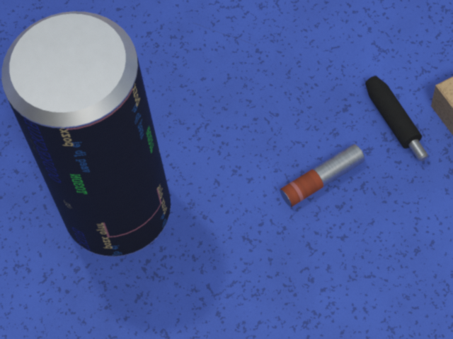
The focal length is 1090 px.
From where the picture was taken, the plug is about 21.2 inches away.
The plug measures 0.4 inches across.
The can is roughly 2.0 inches across.
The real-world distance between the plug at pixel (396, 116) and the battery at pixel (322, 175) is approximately 1.9 inches.
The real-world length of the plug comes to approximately 2.0 inches.
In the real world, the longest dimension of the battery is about 1.8 inches.
